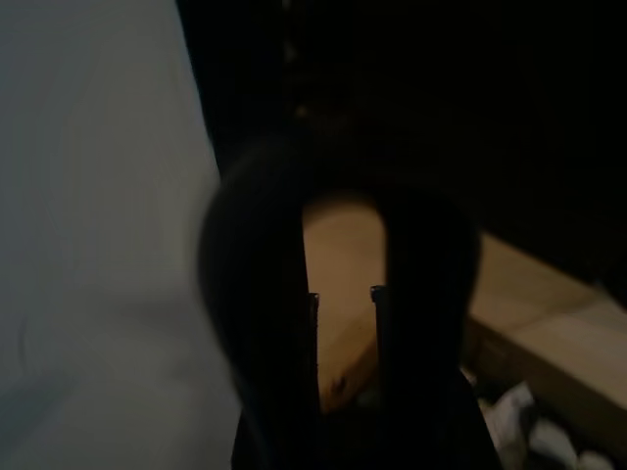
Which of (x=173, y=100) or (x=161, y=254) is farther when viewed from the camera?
(x=161, y=254)

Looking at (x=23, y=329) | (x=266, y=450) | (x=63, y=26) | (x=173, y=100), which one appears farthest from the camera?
(x=23, y=329)

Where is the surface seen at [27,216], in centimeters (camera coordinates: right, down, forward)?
(-14.6, -0.7, 20.5)

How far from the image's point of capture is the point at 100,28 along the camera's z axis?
172mm

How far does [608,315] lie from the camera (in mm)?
910

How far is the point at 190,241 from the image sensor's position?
9.97 inches

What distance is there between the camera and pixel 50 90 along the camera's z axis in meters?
0.177

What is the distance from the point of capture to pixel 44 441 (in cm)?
30.4

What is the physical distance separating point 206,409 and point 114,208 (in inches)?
8.82

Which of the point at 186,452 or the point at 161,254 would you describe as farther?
the point at 186,452

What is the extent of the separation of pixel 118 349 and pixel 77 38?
0.201 m

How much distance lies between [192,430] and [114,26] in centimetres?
33.7

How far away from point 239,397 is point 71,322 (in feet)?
0.716

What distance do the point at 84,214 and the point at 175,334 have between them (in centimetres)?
11.6

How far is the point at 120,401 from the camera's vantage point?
1.019 ft

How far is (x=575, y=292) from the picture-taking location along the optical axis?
91.5 cm

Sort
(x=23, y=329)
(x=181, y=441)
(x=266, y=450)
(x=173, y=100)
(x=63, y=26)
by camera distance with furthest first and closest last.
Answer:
(x=181, y=441)
(x=23, y=329)
(x=173, y=100)
(x=63, y=26)
(x=266, y=450)

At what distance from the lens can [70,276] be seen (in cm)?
23.3

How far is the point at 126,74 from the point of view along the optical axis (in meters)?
0.186

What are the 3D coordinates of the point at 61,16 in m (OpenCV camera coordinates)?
(-0.104, -0.089, 0.166)

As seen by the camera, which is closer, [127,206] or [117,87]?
[117,87]

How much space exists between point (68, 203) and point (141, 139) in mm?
52

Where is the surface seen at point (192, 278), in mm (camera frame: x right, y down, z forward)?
(-81, 33, 273)
